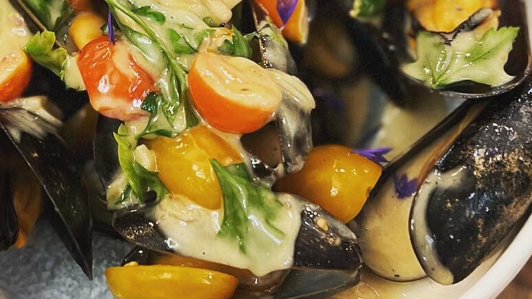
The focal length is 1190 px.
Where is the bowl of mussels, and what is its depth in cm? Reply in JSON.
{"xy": [186, 69], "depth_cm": 33.6}
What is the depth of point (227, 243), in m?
0.326
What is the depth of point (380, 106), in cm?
39.7
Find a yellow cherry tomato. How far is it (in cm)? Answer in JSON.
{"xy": [172, 286], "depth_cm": 32.6}
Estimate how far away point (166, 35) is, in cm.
34.0
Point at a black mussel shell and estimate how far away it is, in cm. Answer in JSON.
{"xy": [308, 243], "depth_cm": 32.4}
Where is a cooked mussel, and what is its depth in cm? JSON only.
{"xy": [191, 223], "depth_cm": 32.9}
